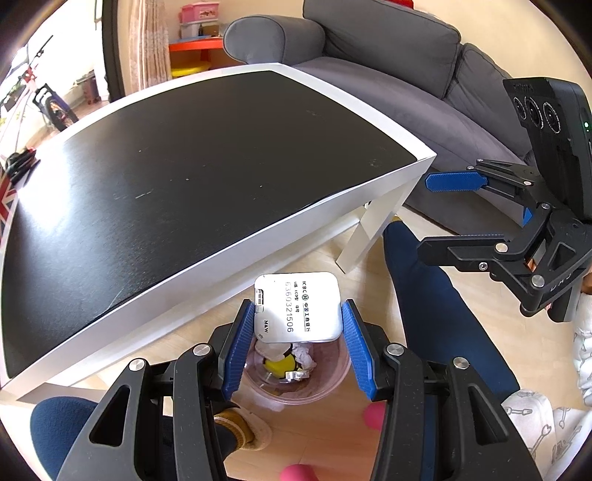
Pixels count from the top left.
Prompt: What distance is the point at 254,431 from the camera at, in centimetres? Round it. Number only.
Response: 37

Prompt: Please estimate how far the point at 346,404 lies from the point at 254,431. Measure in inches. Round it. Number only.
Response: 10

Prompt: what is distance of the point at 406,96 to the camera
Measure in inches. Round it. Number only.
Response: 22

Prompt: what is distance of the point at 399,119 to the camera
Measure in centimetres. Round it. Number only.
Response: 54

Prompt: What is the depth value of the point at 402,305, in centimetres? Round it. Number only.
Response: 44

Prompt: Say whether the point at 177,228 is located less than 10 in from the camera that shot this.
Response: Yes

